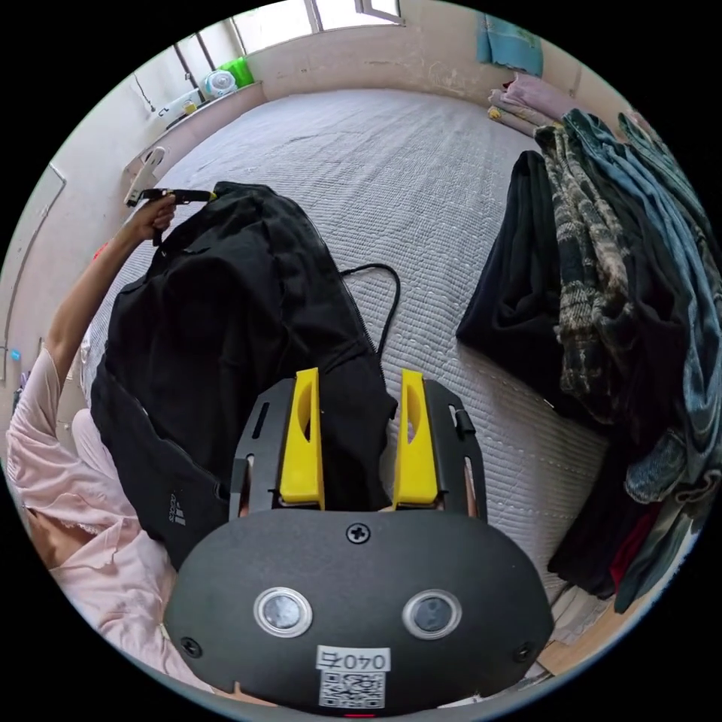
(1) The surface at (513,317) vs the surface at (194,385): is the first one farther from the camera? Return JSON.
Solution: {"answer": false}
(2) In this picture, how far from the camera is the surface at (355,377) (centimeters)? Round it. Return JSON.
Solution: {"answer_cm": 20}
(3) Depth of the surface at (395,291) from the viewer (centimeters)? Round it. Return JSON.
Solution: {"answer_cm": 24}
